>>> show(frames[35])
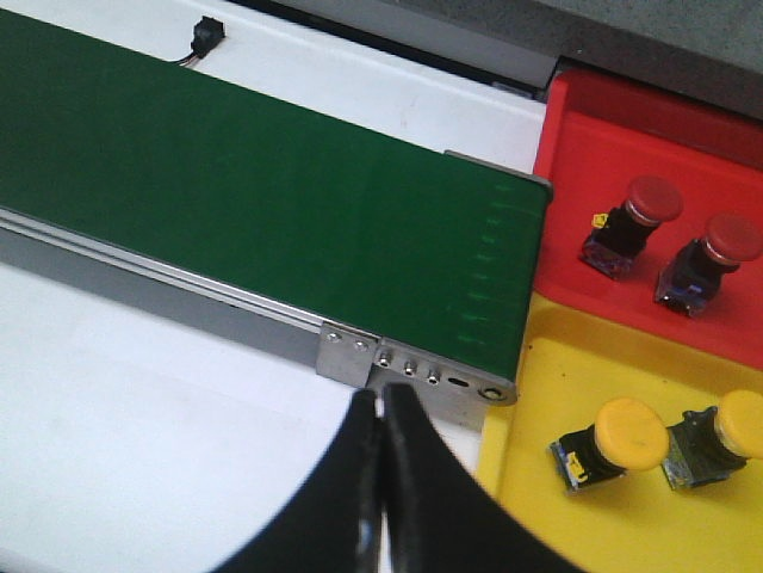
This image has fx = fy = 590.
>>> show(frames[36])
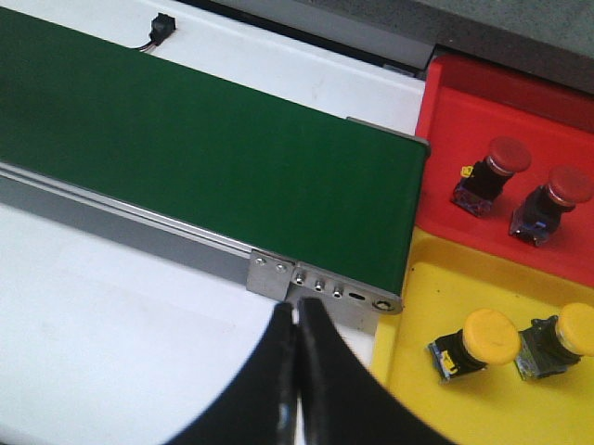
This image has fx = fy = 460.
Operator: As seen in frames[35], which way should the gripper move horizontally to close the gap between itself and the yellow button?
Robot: right
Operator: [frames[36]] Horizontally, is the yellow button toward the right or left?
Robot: right
